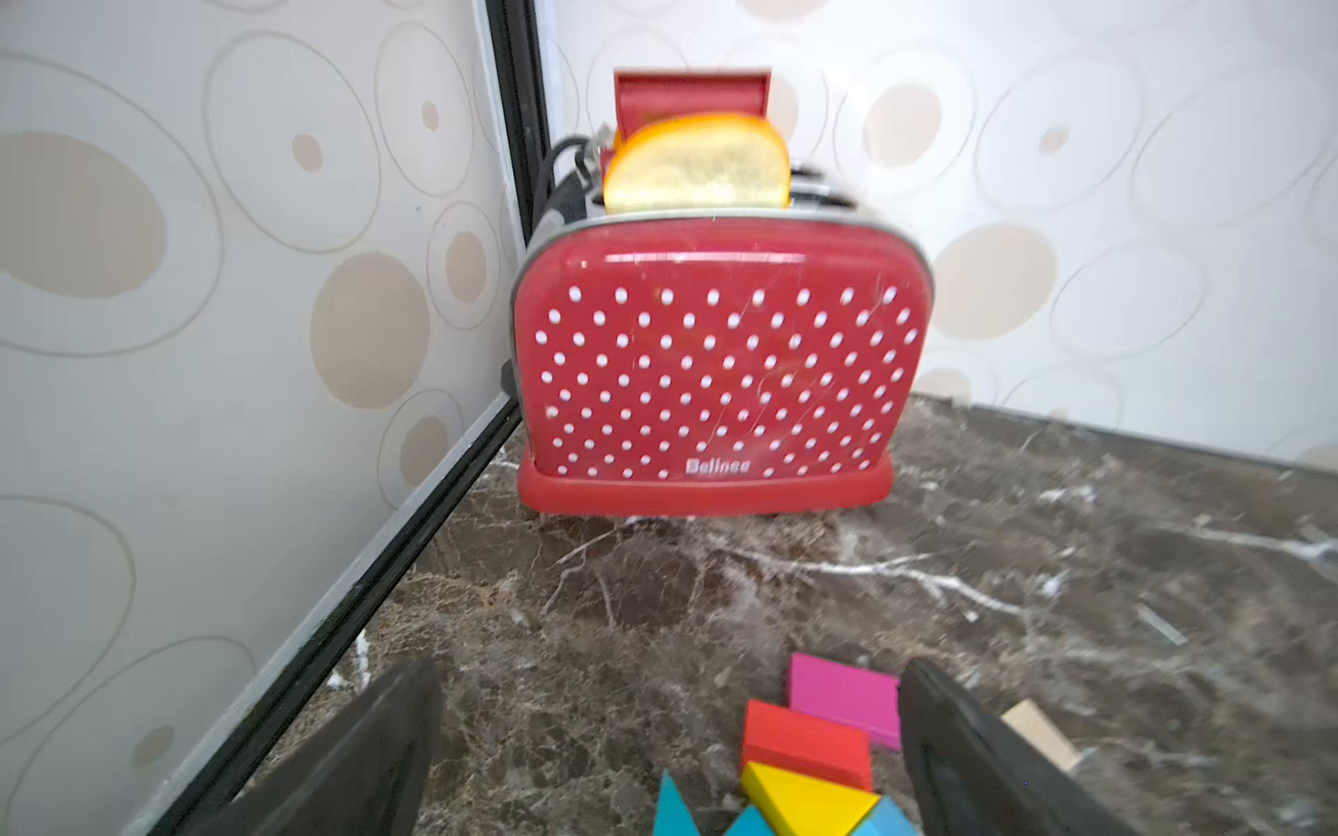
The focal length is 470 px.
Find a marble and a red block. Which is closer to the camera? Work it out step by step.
Marble: pixel (606, 637), depth ≈ 28.2 cm
Red block: pixel (791, 741), depth ≈ 23.0 cm
Compare the depths: 23.0 < 28.2
Answer: red block
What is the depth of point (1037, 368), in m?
0.461
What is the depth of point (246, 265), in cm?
25.4
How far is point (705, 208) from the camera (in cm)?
25.0
